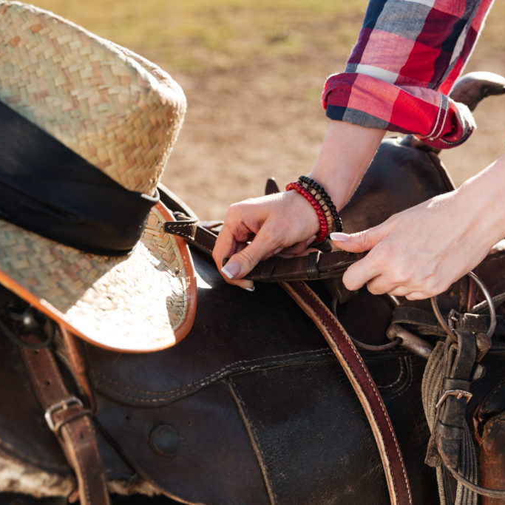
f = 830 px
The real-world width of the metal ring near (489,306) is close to six centimetres.
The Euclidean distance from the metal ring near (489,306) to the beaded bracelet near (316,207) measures nineteen centimetres.
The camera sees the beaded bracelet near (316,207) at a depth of eighty-one centimetres.
